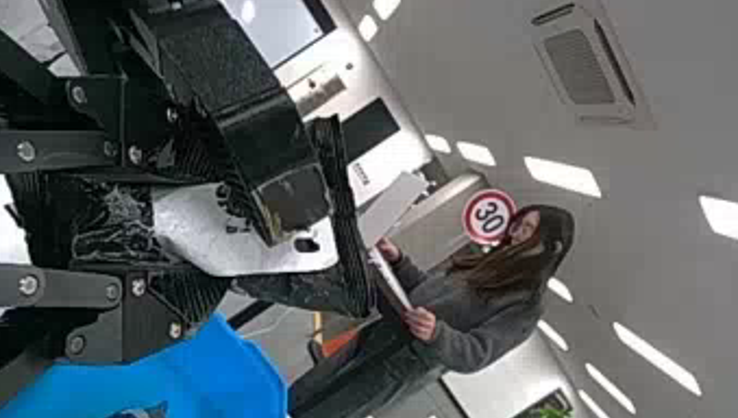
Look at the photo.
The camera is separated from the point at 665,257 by 3.591 meters.
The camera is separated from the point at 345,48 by 7.124 meters.
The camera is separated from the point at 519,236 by 1.688 meters.
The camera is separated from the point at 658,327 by 4.307 meters.
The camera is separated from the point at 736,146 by 2.400 meters.
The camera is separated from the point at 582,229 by 4.565 meters.
